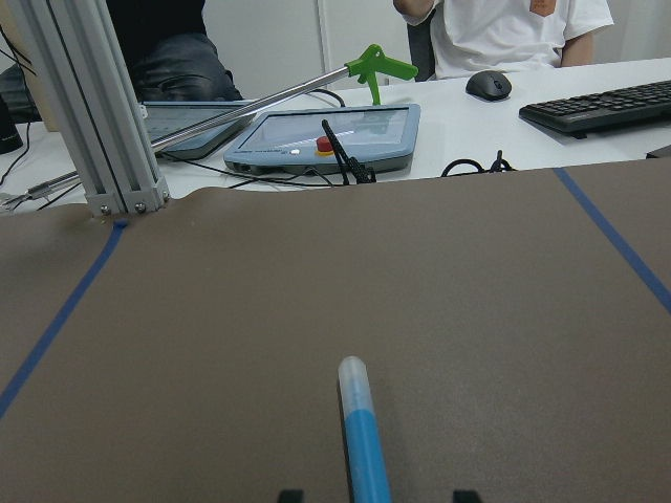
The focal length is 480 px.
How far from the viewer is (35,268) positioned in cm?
40.1

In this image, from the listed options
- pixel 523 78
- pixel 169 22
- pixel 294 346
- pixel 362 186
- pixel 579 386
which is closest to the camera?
pixel 579 386

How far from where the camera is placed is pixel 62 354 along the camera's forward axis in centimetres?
31.1

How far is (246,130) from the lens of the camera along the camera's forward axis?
0.848 m

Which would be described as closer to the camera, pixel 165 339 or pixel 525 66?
pixel 165 339

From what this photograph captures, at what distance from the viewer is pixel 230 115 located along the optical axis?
82.8cm

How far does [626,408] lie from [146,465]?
0.786 ft

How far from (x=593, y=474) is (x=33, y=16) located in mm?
468

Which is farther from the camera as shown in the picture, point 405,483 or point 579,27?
point 579,27

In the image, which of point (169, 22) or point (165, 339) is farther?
point (169, 22)

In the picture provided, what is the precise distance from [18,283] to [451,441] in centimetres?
35.0

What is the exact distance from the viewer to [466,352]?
0.918 ft

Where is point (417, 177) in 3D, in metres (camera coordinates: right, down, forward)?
(0.119, -0.105, 0.700)

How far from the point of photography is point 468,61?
137.2cm

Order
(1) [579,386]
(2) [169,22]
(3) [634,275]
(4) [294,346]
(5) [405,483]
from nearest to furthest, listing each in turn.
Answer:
(5) [405,483]
(1) [579,386]
(4) [294,346]
(3) [634,275]
(2) [169,22]

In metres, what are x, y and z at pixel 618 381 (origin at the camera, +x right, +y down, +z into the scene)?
(0.148, 0.069, 0.252)

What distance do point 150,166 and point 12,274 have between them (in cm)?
14.5

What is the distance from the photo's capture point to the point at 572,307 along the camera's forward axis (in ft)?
0.988

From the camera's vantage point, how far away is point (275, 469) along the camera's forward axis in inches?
9.07

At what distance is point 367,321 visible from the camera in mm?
310

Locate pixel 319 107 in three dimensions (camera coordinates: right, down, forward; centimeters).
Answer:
(-3.3, -28.8, 97.6)

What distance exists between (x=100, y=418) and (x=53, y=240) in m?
0.233

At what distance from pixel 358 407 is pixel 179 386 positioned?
0.356ft
